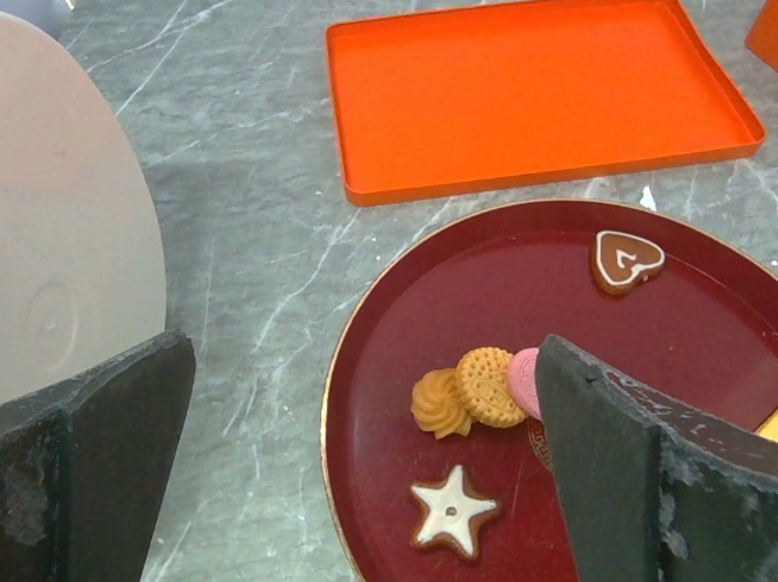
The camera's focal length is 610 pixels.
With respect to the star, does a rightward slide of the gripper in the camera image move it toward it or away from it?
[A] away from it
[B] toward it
B
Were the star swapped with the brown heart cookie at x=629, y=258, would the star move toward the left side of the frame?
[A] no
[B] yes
A
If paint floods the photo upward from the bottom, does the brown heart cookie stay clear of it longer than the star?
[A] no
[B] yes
B
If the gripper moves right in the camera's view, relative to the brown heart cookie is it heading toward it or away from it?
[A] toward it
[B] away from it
A
